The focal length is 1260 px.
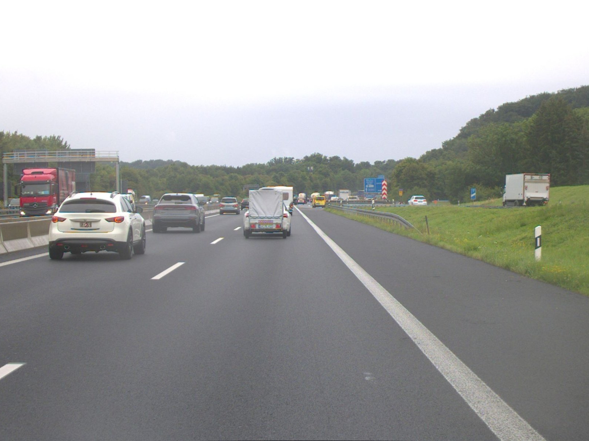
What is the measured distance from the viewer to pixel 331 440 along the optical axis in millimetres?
7963

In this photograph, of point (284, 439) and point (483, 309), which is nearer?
point (284, 439)

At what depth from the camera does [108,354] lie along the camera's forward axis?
1222cm

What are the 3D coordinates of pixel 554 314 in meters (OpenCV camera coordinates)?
(3.45, 1.24, 16.69)

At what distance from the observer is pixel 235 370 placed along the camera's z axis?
11.2m

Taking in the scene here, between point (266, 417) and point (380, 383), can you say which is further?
point (380, 383)

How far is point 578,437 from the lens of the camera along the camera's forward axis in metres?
8.17

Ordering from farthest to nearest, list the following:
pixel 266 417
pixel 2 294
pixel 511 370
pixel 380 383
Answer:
pixel 2 294, pixel 511 370, pixel 380 383, pixel 266 417

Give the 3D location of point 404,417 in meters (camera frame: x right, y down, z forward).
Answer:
(0.77, 1.37, 8.83)

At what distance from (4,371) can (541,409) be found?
4.61 meters

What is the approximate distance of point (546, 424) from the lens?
28.2 ft

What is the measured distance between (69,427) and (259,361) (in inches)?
142

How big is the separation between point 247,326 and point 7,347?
331cm

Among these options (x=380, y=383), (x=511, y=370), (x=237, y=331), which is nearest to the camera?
(x=380, y=383)

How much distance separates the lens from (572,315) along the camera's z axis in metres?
16.6

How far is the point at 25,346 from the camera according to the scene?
503 inches

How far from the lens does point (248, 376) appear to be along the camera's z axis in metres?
10.7

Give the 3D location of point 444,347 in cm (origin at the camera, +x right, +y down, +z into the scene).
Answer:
(155, 130, 1300)

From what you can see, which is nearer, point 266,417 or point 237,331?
point 266,417

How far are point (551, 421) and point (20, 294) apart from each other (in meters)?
12.4

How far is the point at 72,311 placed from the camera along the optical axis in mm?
16666

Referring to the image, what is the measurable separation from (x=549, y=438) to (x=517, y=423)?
53cm

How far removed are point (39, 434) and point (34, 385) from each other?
211 centimetres
